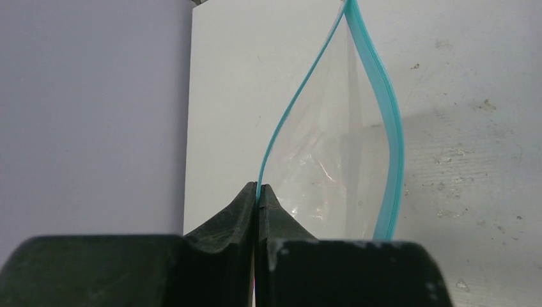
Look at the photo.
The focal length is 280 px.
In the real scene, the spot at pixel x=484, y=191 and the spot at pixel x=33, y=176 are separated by 58.8 cm, point to point.
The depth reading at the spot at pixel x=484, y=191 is 30.9 cm.
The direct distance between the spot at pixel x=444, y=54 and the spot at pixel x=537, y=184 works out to 18.1 cm.
